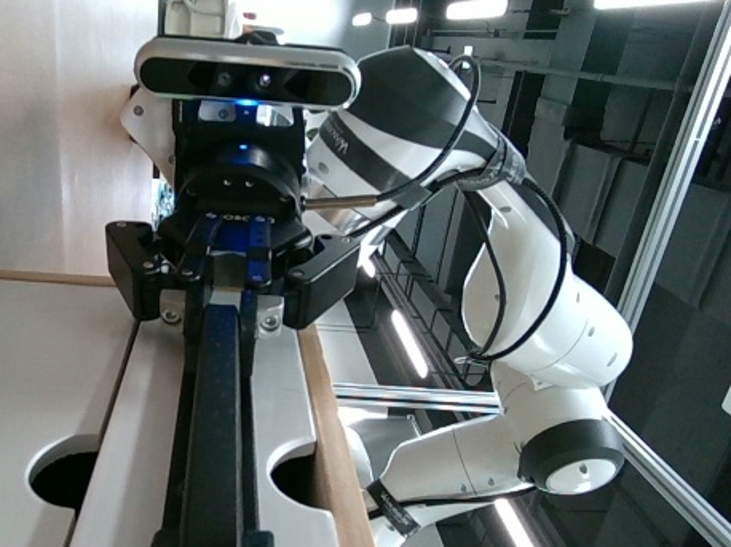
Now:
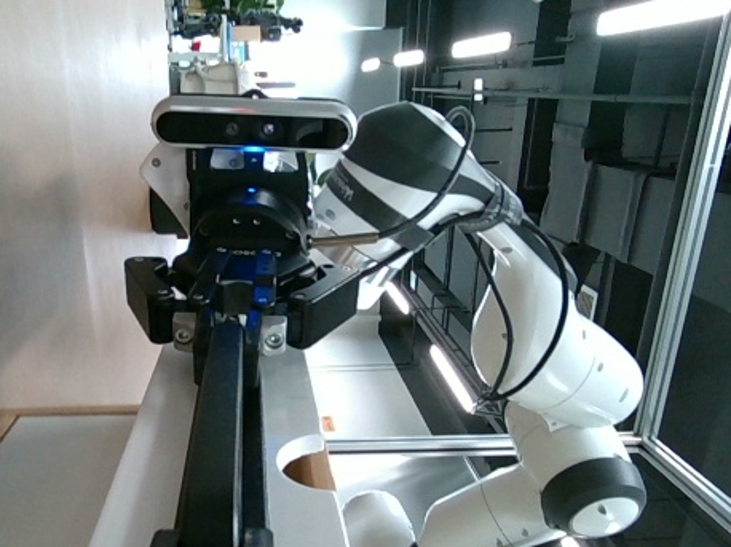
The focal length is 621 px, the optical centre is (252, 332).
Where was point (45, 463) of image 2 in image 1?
[4, 317]
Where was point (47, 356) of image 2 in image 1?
[11, 228]
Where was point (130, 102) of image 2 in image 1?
out of view
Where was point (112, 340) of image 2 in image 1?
[81, 238]
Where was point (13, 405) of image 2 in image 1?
out of view
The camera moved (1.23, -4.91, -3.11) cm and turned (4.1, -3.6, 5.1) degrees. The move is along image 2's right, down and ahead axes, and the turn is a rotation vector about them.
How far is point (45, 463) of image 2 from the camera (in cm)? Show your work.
Match in image 1: (4, 317)
Lens distortion: small
With the camera's turn undone = (4, 317) rotated by (-4.1, 3.6, -5.1) degrees = (49, 381)
Shift in y = 381 − 463 = -82 px
Pixels from centre = 381 − 332 = 49 px
Depth = (focal length × move down − pixels from centre × move ahead) / shift = (621 × (-4.91) − 49 × (-3.11)) / (-82) = (-3049.11 − (-152.39)) / (-82) = -2896.72 / (-82) = 35.3 cm
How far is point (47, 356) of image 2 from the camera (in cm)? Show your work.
Match in image 1: (11, 228)
Lens distortion: small
With the camera's turn undone = (11, 228) rotated by (-4.1, 3.6, -5.1) degrees = (51, 294)
Shift in y = 294 − 356 = -62 px
Pixels from centre = 294 − 332 = -38 px
Depth = (focal length × move down − pixels from centre × move ahead) / shift = (621 × (-4.91) − (-38) × (-3.11)) / (-62) = (-3049.11 − 118.18) / (-62) = -3167.29 / (-62) = 51.1 cm
